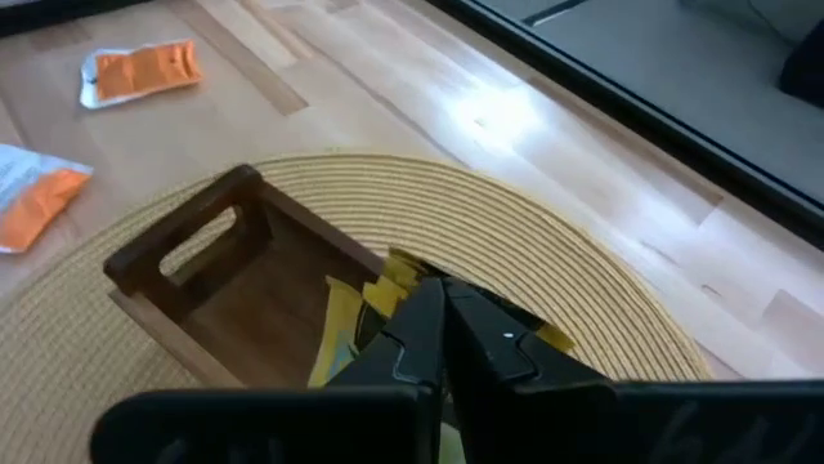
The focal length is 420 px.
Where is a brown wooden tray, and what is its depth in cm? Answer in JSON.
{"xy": [233, 313], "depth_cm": 19.6}
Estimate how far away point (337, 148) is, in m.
0.283
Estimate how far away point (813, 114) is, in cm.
183.2
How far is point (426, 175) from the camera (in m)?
0.275
